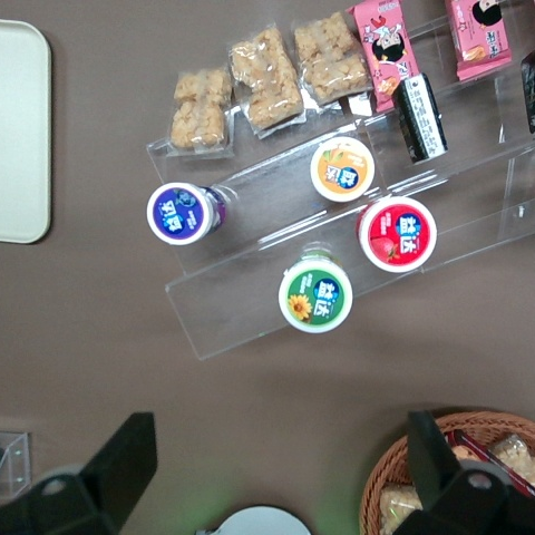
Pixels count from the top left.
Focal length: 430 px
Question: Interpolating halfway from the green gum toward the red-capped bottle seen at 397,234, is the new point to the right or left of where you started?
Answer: right

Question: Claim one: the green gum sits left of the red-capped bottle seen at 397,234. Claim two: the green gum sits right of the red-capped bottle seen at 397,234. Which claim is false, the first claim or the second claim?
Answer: the second claim

